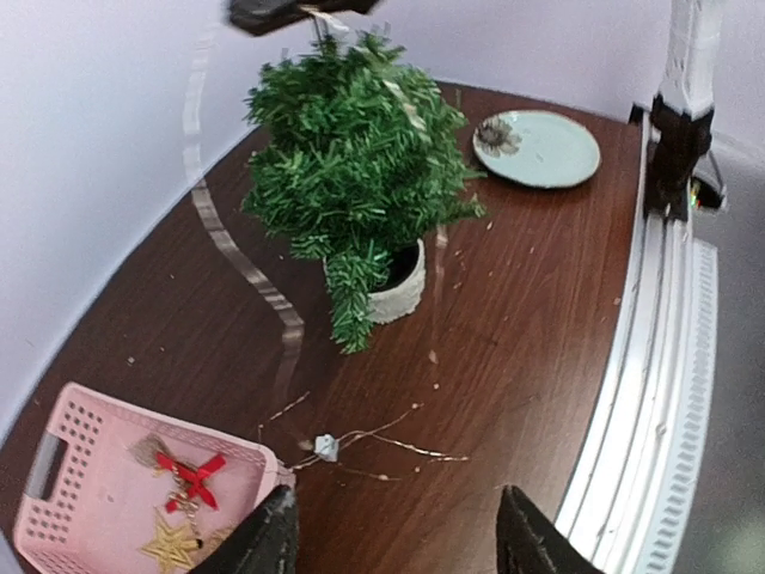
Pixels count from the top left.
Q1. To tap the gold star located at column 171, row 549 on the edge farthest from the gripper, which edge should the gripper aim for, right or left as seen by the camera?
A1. left

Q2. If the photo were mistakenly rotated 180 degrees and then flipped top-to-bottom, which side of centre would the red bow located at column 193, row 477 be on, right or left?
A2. right

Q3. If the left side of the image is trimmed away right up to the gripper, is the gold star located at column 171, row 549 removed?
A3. yes

